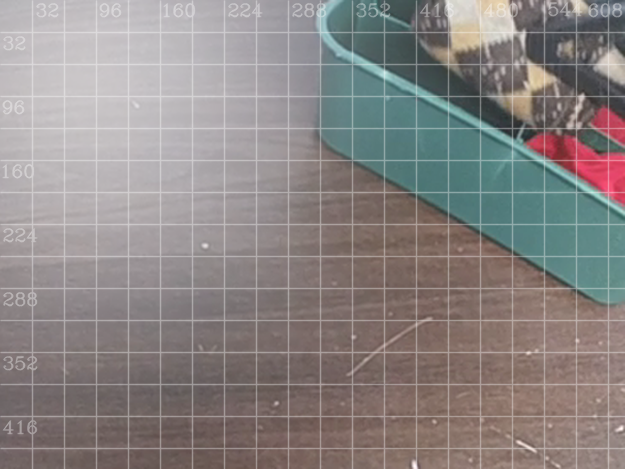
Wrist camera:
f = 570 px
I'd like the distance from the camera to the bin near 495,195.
approx. 11.2 in
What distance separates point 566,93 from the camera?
approx. 9.2 in
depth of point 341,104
approx. 11.6 in
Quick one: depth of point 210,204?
approx. 12.2 in
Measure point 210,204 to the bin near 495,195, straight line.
approx. 6.0 in
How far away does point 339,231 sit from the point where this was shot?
approx. 12.3 in
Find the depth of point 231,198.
approx. 12.4 in
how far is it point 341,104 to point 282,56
approx. 4.1 in
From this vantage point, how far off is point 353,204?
approx. 12.7 in
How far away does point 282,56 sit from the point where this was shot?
approx. 14.9 in
